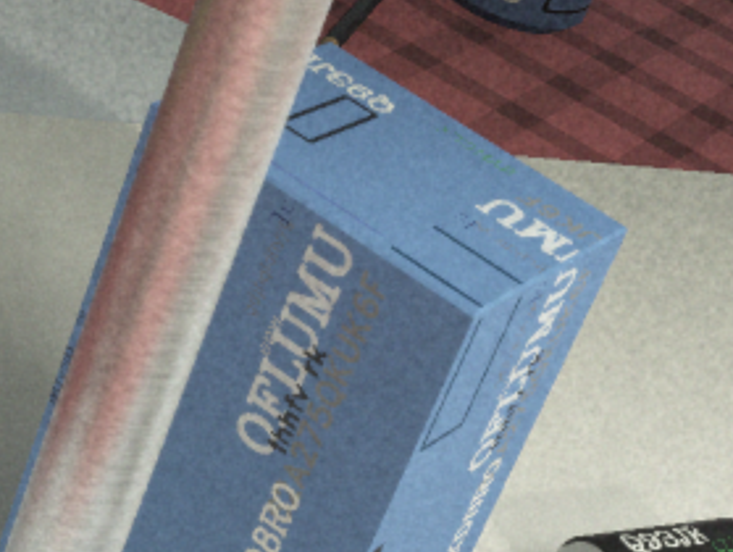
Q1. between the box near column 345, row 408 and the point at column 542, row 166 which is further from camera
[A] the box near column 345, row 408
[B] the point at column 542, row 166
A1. [B]

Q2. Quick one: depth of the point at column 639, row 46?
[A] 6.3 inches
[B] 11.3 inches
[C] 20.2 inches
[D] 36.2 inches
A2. [D]

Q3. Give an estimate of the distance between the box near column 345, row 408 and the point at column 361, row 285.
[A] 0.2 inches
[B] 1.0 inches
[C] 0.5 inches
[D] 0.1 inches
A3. [B]

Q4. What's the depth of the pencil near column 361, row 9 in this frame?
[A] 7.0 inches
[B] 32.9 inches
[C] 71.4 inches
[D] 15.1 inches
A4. [B]

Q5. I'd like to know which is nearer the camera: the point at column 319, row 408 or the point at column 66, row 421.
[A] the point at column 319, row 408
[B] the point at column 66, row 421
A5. [B]

